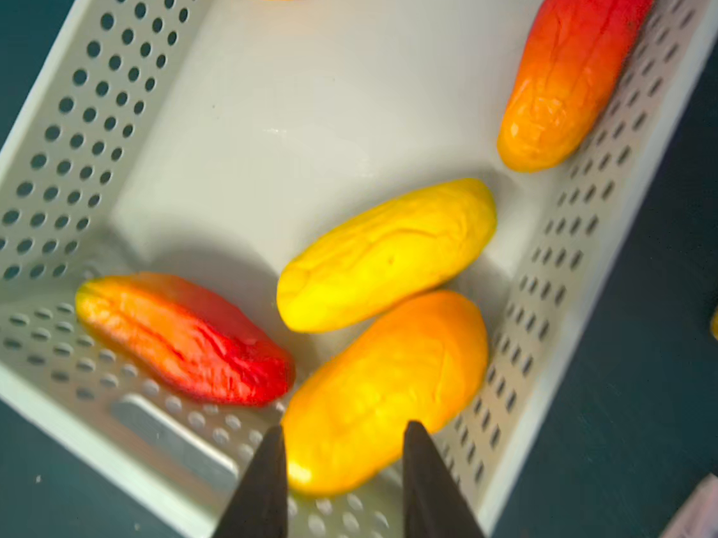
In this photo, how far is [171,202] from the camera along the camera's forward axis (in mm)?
262

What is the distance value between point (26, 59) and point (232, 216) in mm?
190

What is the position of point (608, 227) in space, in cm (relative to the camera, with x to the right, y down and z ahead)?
(9.5, -1.6, 17.0)

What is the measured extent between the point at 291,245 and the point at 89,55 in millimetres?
140

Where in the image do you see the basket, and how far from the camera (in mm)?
[54, 169], 209 mm

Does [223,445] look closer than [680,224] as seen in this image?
Yes

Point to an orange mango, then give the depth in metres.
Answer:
[384,388], 0.200 metres

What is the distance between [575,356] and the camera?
0.808 feet

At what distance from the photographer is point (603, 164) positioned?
0.20m

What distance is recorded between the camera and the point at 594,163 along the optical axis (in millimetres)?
206

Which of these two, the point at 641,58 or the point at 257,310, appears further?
the point at 257,310

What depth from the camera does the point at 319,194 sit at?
254 millimetres

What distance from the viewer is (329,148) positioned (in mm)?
252

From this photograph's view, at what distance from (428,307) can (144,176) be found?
0.631 ft

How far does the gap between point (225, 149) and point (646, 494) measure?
29.0cm

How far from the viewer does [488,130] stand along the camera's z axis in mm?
243

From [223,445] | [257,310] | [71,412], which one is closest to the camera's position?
[71,412]

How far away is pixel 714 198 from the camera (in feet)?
0.77

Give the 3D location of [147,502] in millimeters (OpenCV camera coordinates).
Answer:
(-86, 86, 181)
